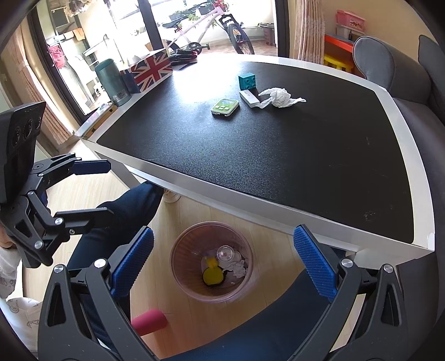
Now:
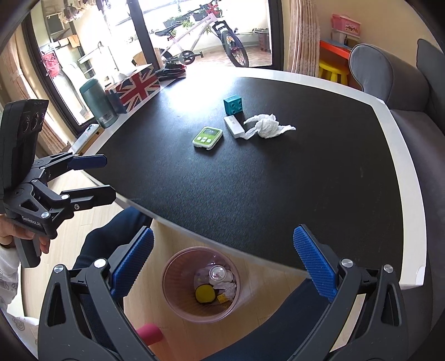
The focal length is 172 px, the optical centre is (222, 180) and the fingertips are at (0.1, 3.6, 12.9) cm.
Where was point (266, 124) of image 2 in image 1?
[280, 95]
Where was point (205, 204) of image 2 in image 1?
[226, 159]
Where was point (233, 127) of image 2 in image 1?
[248, 98]
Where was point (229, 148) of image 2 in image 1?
[246, 115]
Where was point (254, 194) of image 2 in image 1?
[273, 150]
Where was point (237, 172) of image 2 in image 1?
[255, 133]
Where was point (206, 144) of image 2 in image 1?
[224, 111]
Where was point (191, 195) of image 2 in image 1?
[212, 152]
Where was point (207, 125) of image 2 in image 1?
[224, 97]
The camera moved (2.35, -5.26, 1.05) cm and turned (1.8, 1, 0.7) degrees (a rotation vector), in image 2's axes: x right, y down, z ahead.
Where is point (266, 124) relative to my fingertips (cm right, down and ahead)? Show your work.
Same point in image 1: (280, 95)
Lens distortion: too large to triangulate
Depth by eye ≈ 25.6 cm
Right of the camera ≈ 7.0 cm
Down from the camera ≈ -8.8 cm
From the fingertips = (right, down, depth) - fingertips = (7.0, -8.8, 25.6) - (0.1, 3.6, 12.9) = (6.9, -12.4, 12.7) cm
Would the fingertips close on that exact spot? no
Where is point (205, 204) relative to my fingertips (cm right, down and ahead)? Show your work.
Same point in image 1: (226, 159)
Lens distortion: small
Corrected for the turn = (226, 159) rotated by (-1.8, -1, -0.7) degrees = (223, 164)
Shift in y = 164 - 204 = -40 px
Pixels from centre = 164 - 180 = -16 px
Depth = (focal length · move down - pixels from centre · move ahead) / shift = (172 · (-5.26) - (-16) · 1.05) / (-40) = (-904.72 - (-16.8)) / (-40) = -887.92 / (-40) = 22.2 cm
Right of the camera = (x - centre x) · depth / focal length = (205 - 222) · 22.2 / 172 = -2.2 cm
Down from the camera = (y - centre y) · depth / focal length = (204 - 180) · 22.2 / 172 = 3.1 cm
From the fingertips = (right, down, depth) - fingertips = (-2.2, 3.1, 22.2) - (0.1, 3.6, 12.9) = (-2.3, -0.5, 9.3) cm
Would the fingertips close on that exact spot? no
